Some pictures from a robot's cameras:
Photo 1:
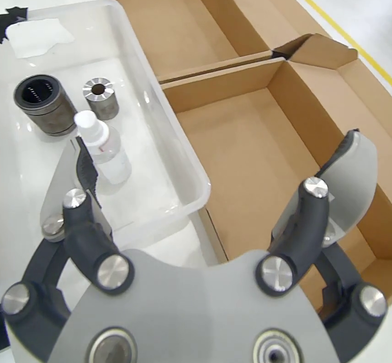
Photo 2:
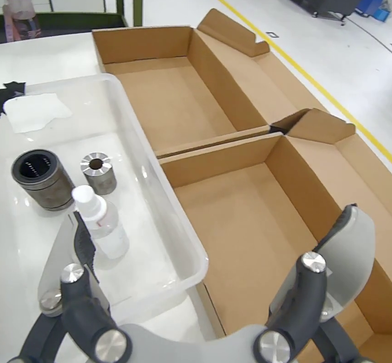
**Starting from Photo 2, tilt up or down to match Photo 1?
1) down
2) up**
1) down

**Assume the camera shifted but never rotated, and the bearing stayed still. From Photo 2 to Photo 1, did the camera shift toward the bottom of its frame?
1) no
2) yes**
2) yes

